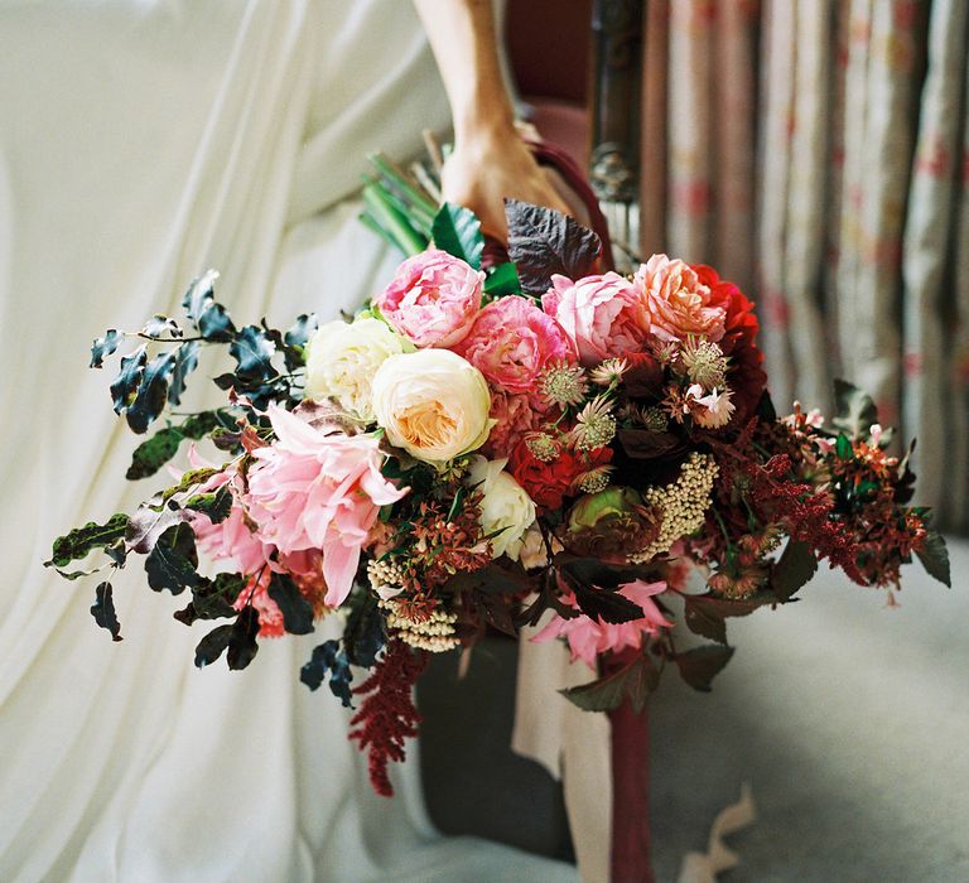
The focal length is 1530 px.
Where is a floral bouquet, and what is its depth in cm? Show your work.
Location: (496, 472)
Opposite edges: (54, 548), (906, 466)
Apparent size = sqrt((906 - 54)^2 + (548 - 466)^2) = 856 px
Actual size: about 54.1 cm
Distance from the camera = focal length * actual size / apparent size = 1530 * 54.1 / 856 = 96.7 cm
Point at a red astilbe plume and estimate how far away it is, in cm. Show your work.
Location: (387, 712)
Opposite edges: (374, 789), (401, 641)
Apparent size = sqrt((401 - 374)^2 + (789 - 641)^2) = 150 px
Actual size: about 9.8 cm
Distance from the camera = focal length * actual size / apparent size = 1530 * 9.8 / 150 = 100.0 cm
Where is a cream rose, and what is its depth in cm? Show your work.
Location: (432, 404)
Opposite edges: (377, 371), (487, 437)
Apparent size = sqrt((487 - 377)^2 + (437 - 371)^2) = 128 px
Actual size: about 7.5 cm
Distance from the camera = focal length * actual size / apparent size = 1530 * 7.5 / 128 = 89.6 cm
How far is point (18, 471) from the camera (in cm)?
128.6
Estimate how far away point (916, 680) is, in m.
1.479
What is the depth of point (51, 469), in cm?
128.2
